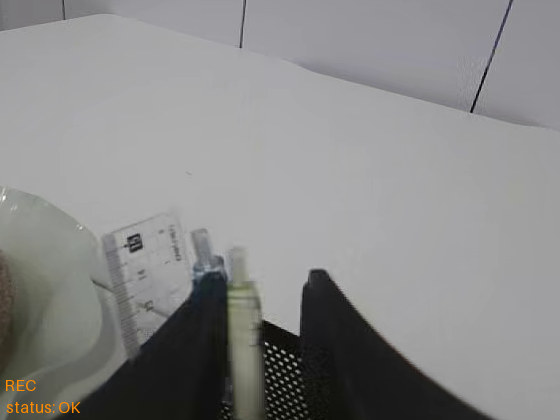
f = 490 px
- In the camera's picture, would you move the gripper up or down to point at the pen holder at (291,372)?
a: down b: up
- a
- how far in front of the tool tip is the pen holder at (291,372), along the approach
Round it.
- 1 inch
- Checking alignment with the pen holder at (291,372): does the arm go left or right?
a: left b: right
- b
